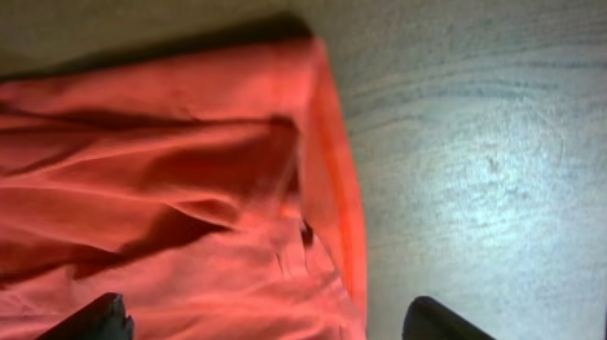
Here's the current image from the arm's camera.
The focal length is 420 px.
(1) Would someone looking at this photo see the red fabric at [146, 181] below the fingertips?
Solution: no
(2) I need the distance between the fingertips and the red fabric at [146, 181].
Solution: 132 mm
